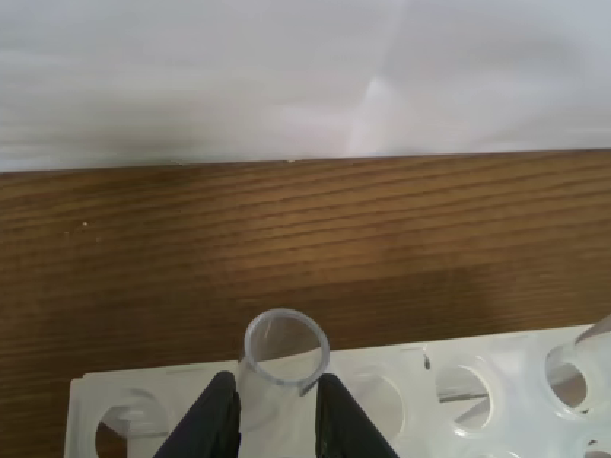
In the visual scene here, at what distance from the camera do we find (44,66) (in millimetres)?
204

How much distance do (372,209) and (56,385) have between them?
18.4 centimetres

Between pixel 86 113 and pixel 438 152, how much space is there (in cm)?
20.8

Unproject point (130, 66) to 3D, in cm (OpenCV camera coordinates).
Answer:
(-8.1, -7.5, 21.2)

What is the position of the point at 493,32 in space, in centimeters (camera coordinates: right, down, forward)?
(9.1, -9.5, 23.5)

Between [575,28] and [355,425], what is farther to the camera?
[575,28]

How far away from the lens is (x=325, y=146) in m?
0.283

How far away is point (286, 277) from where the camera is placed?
0.243 metres

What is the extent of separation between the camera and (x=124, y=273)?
0.758 feet

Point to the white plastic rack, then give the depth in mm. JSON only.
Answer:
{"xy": [155, 397], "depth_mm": 116}

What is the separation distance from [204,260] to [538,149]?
0.754 ft

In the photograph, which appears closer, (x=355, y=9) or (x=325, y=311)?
(x=355, y=9)

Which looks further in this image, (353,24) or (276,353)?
(353,24)

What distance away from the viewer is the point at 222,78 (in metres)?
0.227

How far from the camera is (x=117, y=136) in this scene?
9.70 inches

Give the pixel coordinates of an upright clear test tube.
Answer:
[283,352]

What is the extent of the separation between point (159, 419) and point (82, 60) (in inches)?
6.54

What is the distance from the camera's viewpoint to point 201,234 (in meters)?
0.249

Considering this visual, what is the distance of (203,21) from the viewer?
0.201 metres
